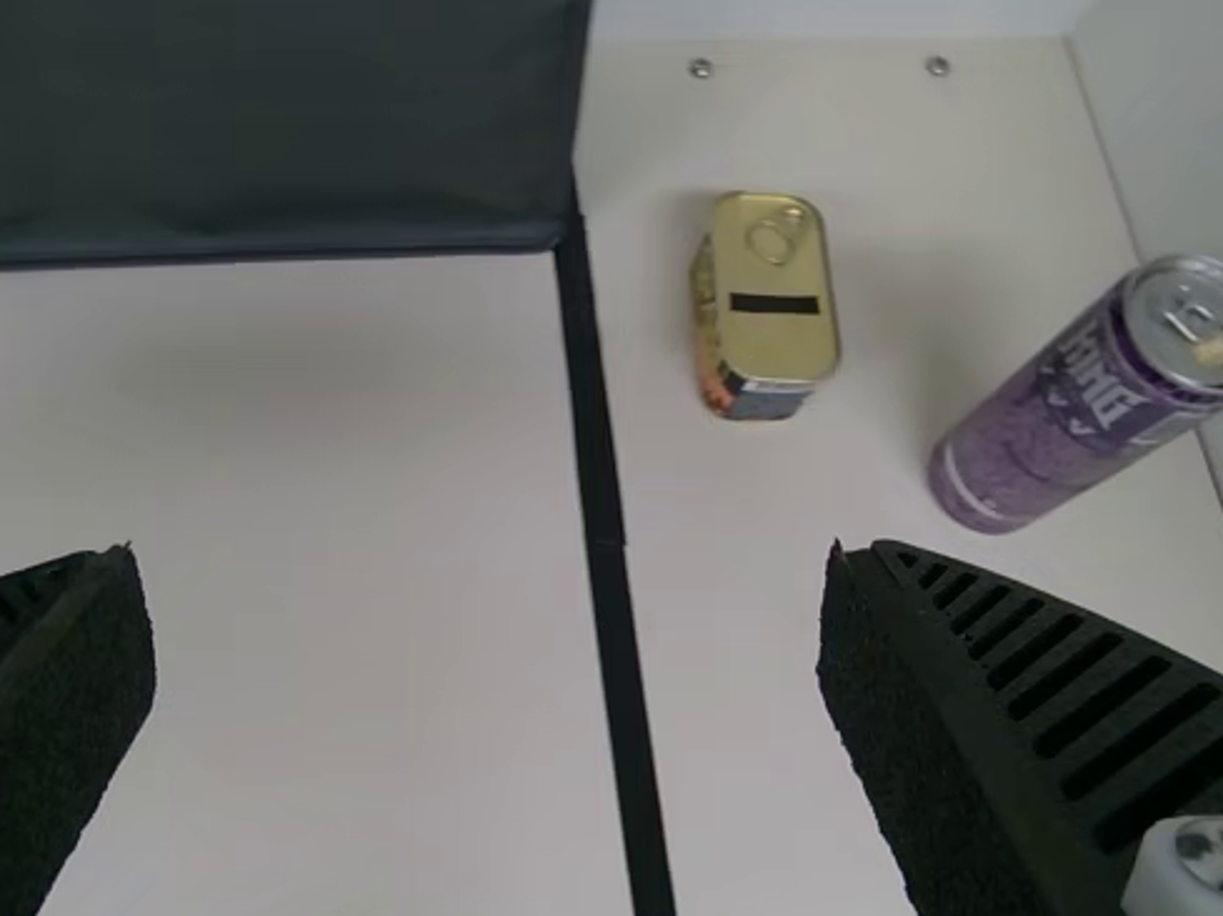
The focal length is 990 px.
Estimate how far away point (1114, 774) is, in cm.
7.6
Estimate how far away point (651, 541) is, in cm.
45.1
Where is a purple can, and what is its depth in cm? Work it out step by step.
Location: (1106, 389)
Edges: (1049, 342), (1145, 455)
Size in pixels = sqrt((1145 - 1049)**2 + (455 - 342)**2) = 148 px
Physical size ~ 5.5 cm
Distance from the camera = focal length * physical size / size in pixels = 990 * 5.5 / 148 = 36.8 cm
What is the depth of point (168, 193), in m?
0.442
